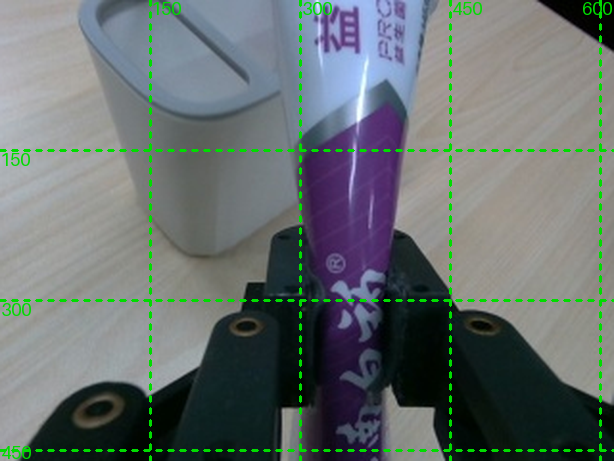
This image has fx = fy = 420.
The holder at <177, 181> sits 6.7 inches from the camera.
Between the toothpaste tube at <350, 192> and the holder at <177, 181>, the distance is 4.5 inches.
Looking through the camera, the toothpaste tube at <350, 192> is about 3.0 inches away.
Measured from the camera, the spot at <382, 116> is 3.0 inches away.
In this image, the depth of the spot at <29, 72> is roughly 10.6 inches.
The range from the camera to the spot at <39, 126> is 9.8 inches.
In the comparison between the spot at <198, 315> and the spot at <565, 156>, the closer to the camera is the spot at <198, 315>.
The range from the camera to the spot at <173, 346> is 7.9 inches.
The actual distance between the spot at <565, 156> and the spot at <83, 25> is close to 13.3 inches.
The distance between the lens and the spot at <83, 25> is 5.5 inches.
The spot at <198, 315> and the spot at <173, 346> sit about 0.7 inches from each other.
